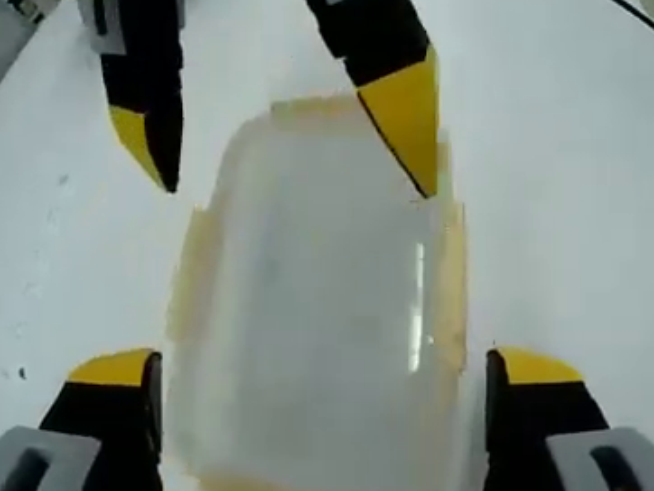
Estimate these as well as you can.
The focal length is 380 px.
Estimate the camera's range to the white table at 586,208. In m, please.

0.178 m

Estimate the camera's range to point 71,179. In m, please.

0.361 m

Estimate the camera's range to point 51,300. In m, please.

0.302 m

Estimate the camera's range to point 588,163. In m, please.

0.184 m

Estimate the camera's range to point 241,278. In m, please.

0.239 m

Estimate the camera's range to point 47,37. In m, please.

0.659 m

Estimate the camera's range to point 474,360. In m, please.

0.177 m

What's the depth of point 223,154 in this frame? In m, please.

0.284 m

